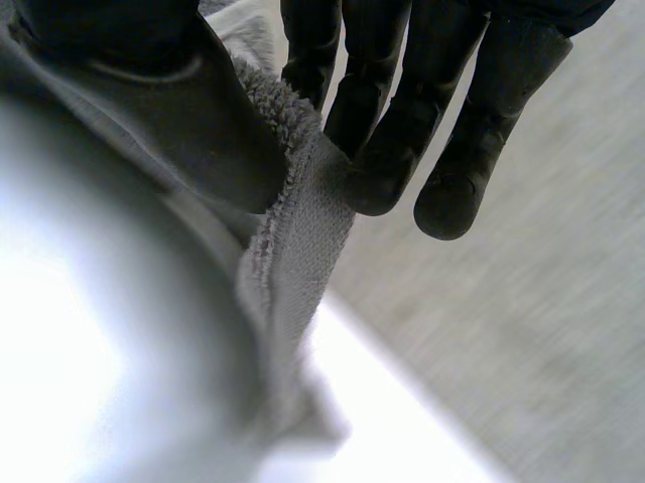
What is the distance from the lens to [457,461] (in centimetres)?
43.2

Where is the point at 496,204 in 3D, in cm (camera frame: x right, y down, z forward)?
(24.3, -4.6, 54.3)

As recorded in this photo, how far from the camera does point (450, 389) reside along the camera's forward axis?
22.06 inches

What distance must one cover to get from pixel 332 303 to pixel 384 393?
15.4cm

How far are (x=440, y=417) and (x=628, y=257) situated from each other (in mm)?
298

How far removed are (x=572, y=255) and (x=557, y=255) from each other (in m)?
0.017

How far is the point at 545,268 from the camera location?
0.512 meters

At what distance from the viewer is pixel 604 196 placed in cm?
48.5

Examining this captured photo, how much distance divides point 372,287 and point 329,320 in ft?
0.437

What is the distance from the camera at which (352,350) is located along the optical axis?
1.612ft

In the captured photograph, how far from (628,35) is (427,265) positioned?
14.75 inches

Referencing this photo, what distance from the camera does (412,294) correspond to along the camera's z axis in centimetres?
59.4

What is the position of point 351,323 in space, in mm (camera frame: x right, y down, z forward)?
(45, 118, 552)

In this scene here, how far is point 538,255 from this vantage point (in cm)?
51.6

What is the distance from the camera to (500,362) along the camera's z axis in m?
0.533

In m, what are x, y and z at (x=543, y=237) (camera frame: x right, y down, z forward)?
(0.293, 0.000, 0.515)

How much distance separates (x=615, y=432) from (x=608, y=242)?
228 millimetres

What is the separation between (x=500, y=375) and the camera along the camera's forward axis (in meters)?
0.533
